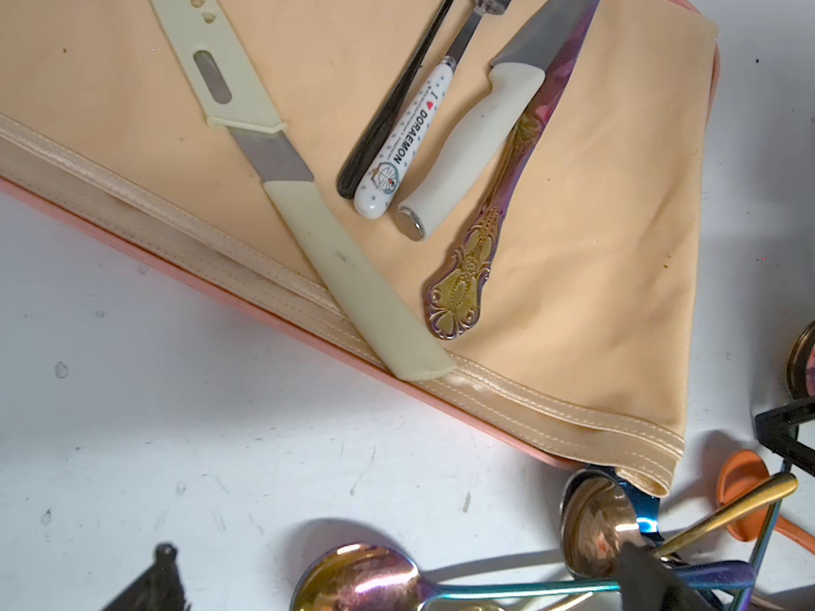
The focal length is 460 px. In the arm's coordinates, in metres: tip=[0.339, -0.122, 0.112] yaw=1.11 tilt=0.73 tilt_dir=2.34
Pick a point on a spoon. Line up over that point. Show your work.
Spoon: at (360, 592)
Going straight down, the gripper lands at: (333, 498)
Offset right in the image ≈ 0.008 m
Offset up in the image ≈ -0.028 m
Image right, in the arm's axes = (cos(yaw), sin(yaw)) = (cos(1.11), sin(1.11)) = (0.445, 0.896)
Image up, in the arm's axes = (-sin(yaw), cos(yaw)) = (-0.896, 0.445)
Move = offset right · image right + offset up · image up = 0.008 · (0.445, 0.896) + (-0.028) · (-0.896, 0.445) = (0.029, -0.005) m
New position = tip + move = (0.339, -0.122) + (0.029, -0.005) = (0.368, -0.127) m
Distance to move = √(0.029² + (-0.005)²) = 0.029 m
Lined up before the move (within 0.02 m)? 0.029 ≥ 0.02, so no
